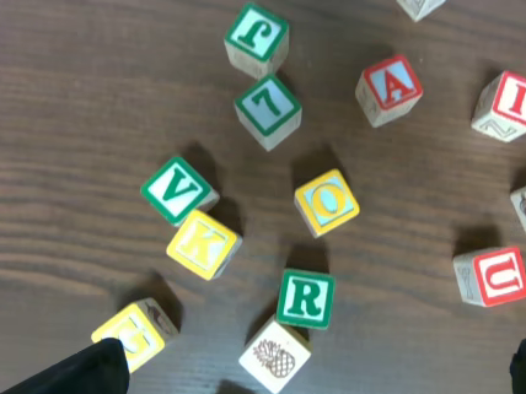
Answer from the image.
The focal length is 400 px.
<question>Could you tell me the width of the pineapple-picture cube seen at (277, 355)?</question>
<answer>31 millimeters</answer>
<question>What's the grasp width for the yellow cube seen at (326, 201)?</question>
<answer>31 millimeters</answer>
